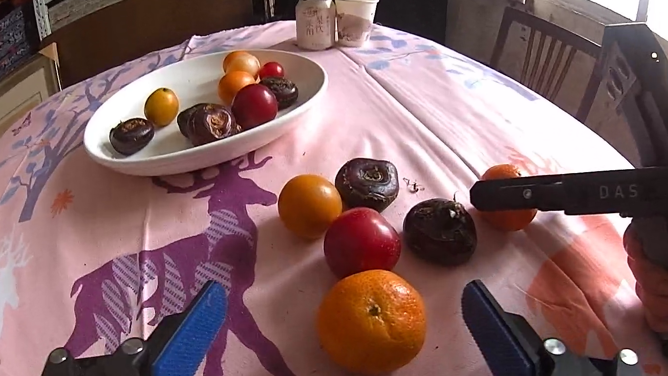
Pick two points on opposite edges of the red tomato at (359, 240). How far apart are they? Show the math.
Real span ~ 3.8 cm
Endpoints: (323, 246), (398, 235)
Apparent span = sqrt((398 - 323)**2 + (246 - 235)**2) = 76 px
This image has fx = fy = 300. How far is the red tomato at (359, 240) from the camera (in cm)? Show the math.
Depth = focal length * real span / apparent span = 300 * 3.8 / 76 = 15.0 cm
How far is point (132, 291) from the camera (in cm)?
14.4
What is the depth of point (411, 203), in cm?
20.6
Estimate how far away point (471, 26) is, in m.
1.307
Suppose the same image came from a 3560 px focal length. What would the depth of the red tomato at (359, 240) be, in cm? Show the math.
Depth = focal length * real span / apparent span = 3560 * 3.8 / 76 = 178.0 cm
